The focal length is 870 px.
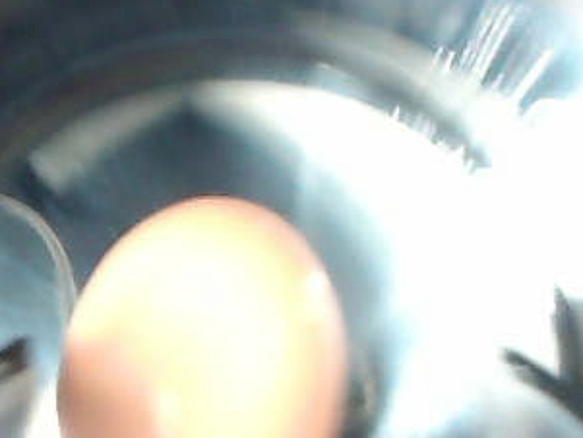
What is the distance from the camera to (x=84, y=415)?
0.13 meters

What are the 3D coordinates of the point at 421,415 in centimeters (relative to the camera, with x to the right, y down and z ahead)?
(2.6, 4.0, 18.1)

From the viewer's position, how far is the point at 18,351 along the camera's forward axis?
12.2 centimetres

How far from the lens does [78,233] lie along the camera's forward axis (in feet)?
0.62

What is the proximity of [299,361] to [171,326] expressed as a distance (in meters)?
0.02

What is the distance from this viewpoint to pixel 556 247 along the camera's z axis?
0.18 metres

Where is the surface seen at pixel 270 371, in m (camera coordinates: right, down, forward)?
(-0.003, 0.022, 0.125)

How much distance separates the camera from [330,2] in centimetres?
18.2

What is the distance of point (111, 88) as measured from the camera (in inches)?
7.65

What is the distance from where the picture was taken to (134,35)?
0.623 ft

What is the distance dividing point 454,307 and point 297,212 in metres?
0.04

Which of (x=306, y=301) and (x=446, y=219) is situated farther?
(x=446, y=219)

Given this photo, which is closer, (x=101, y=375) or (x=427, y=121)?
(x=101, y=375)

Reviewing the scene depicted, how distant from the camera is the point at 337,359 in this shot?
0.13 metres

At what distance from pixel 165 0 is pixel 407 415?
0.10m

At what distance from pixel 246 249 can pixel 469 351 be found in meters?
0.07

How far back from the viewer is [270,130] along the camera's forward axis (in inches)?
7.66

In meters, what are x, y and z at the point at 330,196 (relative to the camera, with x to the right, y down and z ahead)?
(0.008, -0.005, 0.192)

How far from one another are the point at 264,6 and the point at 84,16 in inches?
1.53

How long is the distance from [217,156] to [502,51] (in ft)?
0.21
